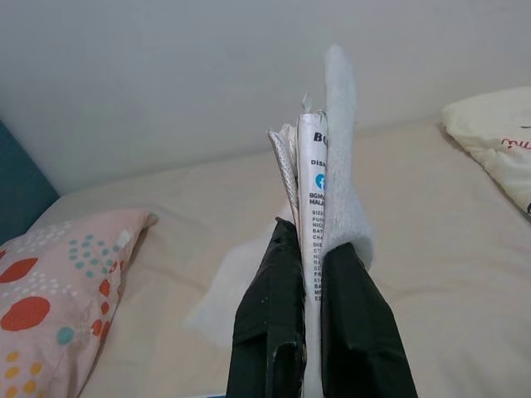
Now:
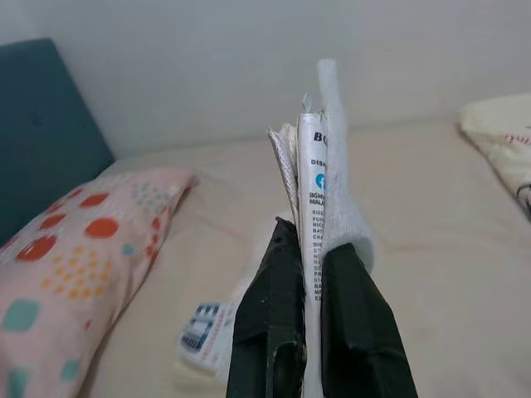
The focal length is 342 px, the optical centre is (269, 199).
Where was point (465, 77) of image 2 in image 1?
[444, 73]
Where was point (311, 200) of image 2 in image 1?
moved
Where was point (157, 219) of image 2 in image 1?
[105, 281]
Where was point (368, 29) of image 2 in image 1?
[335, 27]
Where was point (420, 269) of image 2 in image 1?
[434, 324]
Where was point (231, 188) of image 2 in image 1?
[195, 225]
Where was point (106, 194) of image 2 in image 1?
[34, 260]
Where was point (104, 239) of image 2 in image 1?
[29, 328]
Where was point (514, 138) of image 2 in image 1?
[512, 142]
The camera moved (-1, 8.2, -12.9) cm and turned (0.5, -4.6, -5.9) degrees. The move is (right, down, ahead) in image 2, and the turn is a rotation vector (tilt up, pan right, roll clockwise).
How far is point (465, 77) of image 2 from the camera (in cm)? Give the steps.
Match in image 1: (444, 73)
Lens distortion: small
Without the rotation = (444, 73) rotated by (-0.5, 4.6, 5.9) degrees = (492, 91)
Shift in x = 492 − 465 = 27 px
Pixels from centre = 492 − 269 = 223 px
Depth = (focal length × move right − pixels from centre × move ahead) ÷ shift = (342 × (-1) − 223 × (-12.9)) ÷ 27 = (-342 − (-2876.7)) ÷ 27 = 2534.7 ÷ 27 = 93.9 cm
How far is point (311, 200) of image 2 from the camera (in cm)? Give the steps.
Match in image 1: it moved, so can't triangulate
Depth ≈ 9.4 cm
